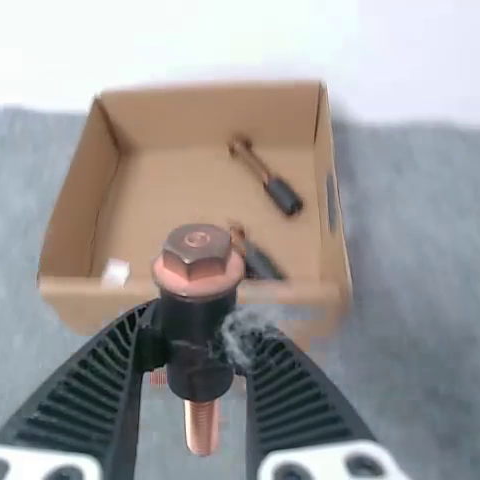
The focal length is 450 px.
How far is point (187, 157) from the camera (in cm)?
41.3
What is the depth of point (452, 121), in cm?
41.3
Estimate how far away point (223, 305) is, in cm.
10.8
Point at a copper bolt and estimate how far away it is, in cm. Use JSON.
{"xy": [201, 415], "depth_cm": 13.2}
